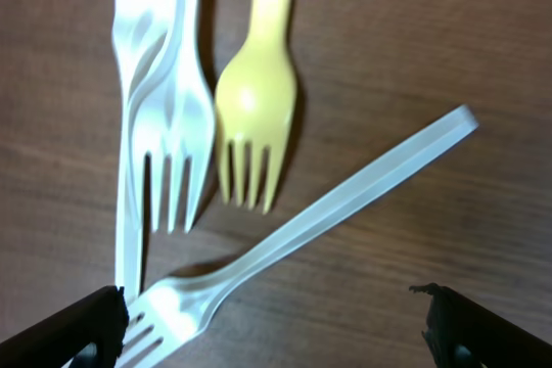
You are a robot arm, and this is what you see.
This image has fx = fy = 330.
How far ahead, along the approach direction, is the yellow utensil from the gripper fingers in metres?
Around 0.04 m forward.
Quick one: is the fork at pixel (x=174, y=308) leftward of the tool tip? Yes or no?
yes
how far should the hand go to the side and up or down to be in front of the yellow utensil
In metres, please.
That's 0.01 m left and 0.05 m up.
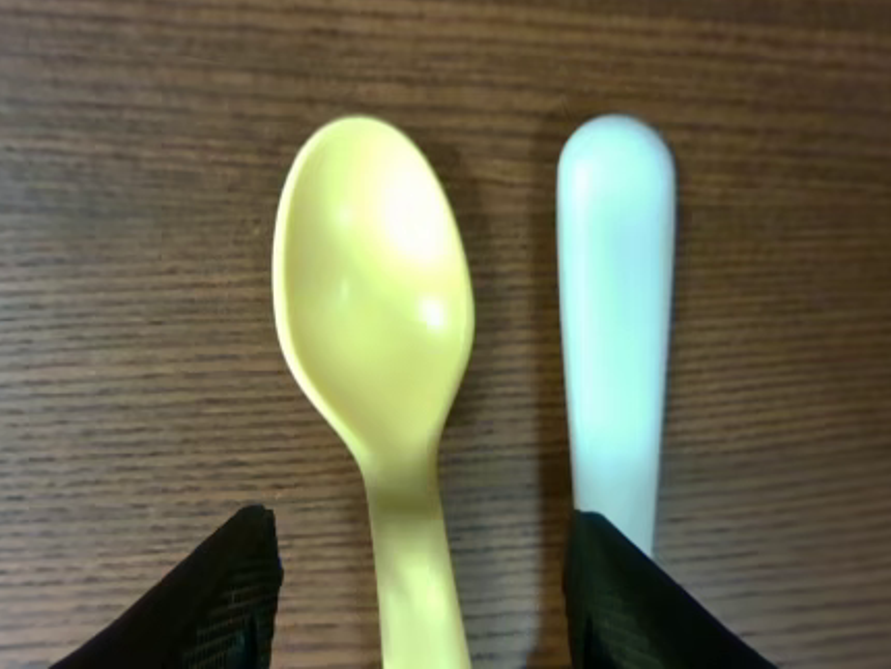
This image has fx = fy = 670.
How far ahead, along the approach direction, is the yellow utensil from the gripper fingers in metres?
Around 0.03 m forward.
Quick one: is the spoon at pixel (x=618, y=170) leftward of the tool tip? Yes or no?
no
